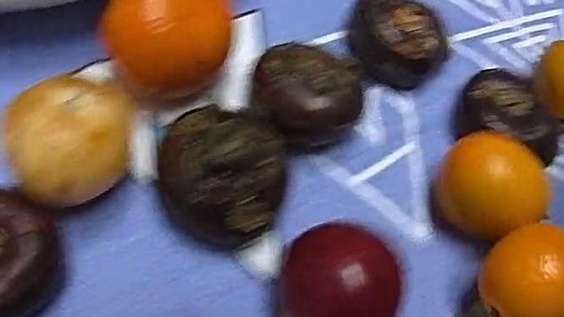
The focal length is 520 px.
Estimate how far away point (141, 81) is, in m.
0.161
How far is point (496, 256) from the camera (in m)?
0.145
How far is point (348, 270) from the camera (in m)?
0.131
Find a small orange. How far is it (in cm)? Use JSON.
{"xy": [536, 284], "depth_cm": 13.4}
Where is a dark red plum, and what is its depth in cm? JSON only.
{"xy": [341, 288], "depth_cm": 13.0}
